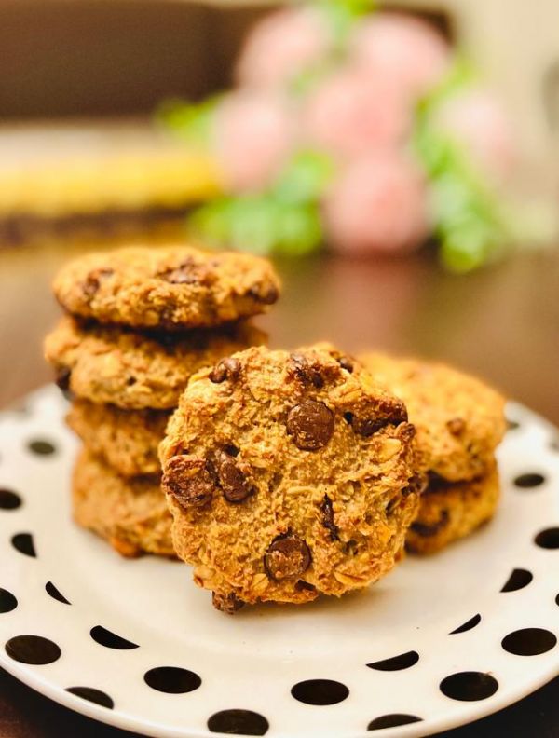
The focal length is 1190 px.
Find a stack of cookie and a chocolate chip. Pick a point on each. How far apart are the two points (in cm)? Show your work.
Stack of cookie: at (143, 369), depth: about 32.2 cm
Chocolate chip: at (188, 481), depth: about 29.6 cm
Gap in the image plane: about 3.1 cm
Depth gap = 32.2 - 29.6 = 2.6 cm
Total distance = sqrt(gap in the image plane^2 + depth gap^2) = sqrt(3.1^2 + 2.6^2) = 4.0 cm
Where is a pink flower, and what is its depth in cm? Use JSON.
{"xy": [377, 206], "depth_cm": 64.4}
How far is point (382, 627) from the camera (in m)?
0.307
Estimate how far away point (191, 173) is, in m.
0.746
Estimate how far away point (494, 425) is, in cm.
34.3
